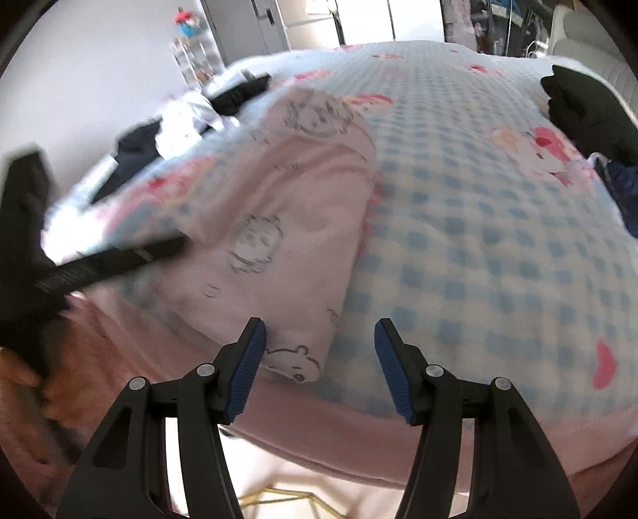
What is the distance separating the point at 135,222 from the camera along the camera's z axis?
0.670 ft

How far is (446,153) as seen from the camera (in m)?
0.21

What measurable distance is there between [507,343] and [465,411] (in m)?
0.07

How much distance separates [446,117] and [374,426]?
36.3 cm

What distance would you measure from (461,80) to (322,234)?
59.2 centimetres

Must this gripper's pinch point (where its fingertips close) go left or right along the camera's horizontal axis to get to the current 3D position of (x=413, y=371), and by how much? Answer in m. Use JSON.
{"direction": "right", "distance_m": 0.032}

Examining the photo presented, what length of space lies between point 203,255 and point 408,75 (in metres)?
0.60

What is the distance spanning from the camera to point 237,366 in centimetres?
7.6

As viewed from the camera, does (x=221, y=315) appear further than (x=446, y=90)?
No

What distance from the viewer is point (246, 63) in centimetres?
102.1

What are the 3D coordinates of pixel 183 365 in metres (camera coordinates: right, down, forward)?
(-0.094, 0.073, 0.141)

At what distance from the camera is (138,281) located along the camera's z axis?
18.3cm

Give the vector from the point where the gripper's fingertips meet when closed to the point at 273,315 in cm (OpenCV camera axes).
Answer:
(-2.4, -0.8, -0.6)

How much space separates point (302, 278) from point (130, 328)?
0.17 metres

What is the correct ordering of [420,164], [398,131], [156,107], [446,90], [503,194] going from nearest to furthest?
[503,194], [420,164], [398,131], [446,90], [156,107]

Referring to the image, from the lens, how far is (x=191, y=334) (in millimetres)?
148

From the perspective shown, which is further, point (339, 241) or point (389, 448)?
point (339, 241)

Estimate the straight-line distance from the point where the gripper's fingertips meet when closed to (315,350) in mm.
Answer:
17

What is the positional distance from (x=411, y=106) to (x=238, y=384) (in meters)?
0.40

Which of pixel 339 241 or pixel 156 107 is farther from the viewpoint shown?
pixel 156 107

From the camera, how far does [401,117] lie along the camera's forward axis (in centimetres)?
27.6

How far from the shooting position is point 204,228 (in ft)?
0.51

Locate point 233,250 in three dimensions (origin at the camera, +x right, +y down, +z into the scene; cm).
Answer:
(-5.3, -0.6, 14.9)

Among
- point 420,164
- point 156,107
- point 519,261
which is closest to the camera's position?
point 519,261

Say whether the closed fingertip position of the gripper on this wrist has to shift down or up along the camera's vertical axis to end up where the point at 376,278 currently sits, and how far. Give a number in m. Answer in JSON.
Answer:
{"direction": "up", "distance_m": 0.026}

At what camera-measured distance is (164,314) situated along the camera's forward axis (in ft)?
0.53

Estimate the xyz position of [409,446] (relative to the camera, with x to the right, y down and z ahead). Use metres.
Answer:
(0.046, 0.094, 0.091)
